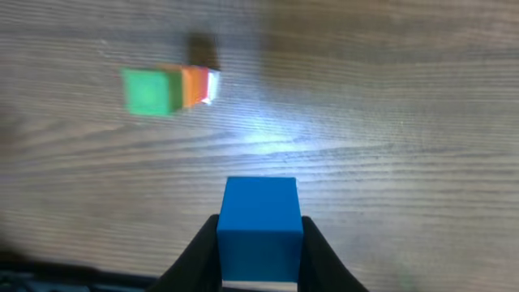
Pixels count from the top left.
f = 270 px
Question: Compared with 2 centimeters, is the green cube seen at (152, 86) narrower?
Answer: No.

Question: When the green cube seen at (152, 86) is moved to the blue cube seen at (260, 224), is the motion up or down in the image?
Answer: Down.

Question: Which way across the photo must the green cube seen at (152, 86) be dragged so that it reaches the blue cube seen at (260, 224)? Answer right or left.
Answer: Right.

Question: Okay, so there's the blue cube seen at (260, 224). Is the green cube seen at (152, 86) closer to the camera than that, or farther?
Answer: Farther.

